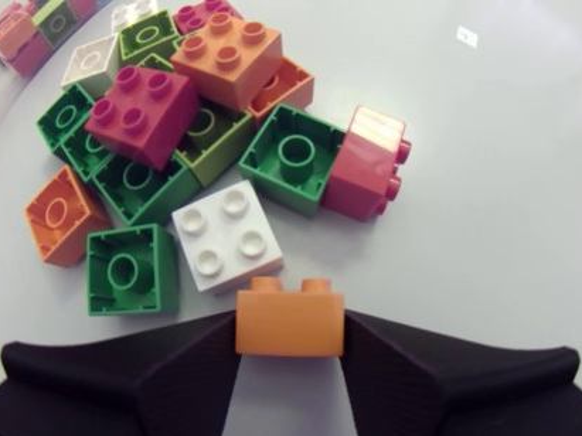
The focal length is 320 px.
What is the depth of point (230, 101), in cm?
11.2
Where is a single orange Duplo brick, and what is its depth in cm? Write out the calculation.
Position in the image: (291, 314)
Opposite edges: (235, 316), (343, 316)
Size in pixels = 343 - 235 = 108 px
Real size: about 3.2 cm
Depth = focal length * real size / size in pixels = 320 * 3.2 / 108 = 9.5 cm
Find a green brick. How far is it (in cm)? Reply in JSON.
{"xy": [130, 269], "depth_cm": 11.5}
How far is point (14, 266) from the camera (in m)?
0.127
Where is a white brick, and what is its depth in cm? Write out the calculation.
Position in the image: (227, 241)
Opposite edges: (184, 254), (268, 222)
Size in pixels = sqrt((268 - 184)^2 + (254 - 222)^2) = 90 px
Real size: about 3.2 cm
Depth = focal length * real size / size in pixels = 320 * 3.2 / 90 = 11.4 cm
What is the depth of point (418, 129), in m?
0.141
